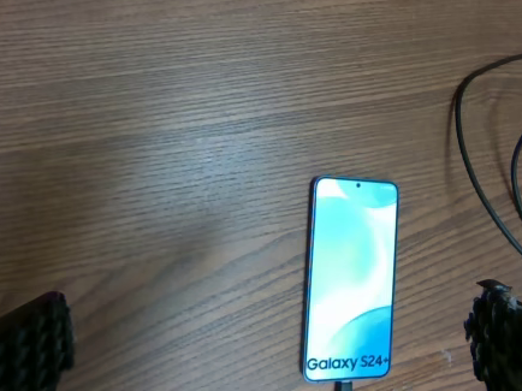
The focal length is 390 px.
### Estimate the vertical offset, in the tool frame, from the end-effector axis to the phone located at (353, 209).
Down 0.089 m.

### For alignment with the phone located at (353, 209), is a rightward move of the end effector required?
Yes.

